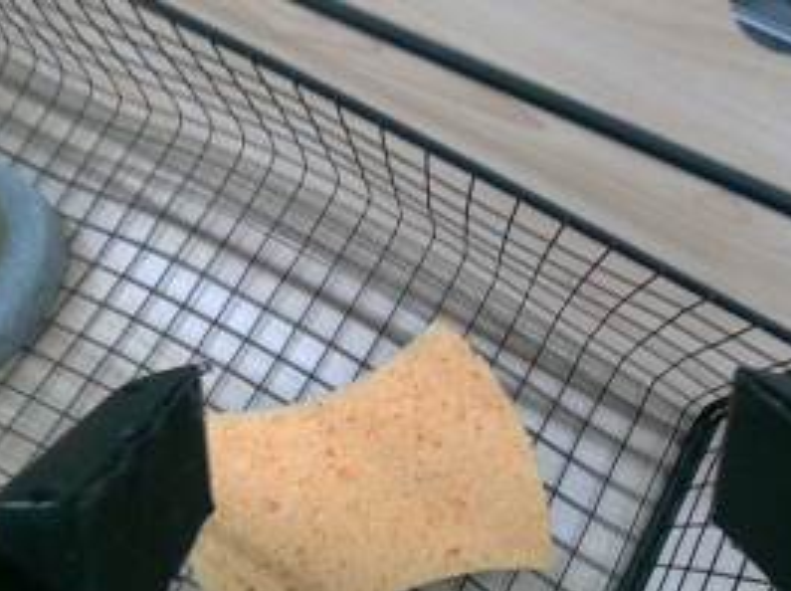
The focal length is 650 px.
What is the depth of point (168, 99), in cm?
25.3
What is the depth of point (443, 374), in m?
0.193
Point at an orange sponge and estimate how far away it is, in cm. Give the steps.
Position in the image: (380, 488)
Opposite edges: (191, 569), (522, 431)
Size in pixels = √((522 - 191)² + (569 - 431)²) = 359 px
Real size ≈ 10.0 cm
Depth = focal length · real size / size in pixels = 650 · 10.0 / 359 = 18.1 cm
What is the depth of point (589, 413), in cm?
21.8
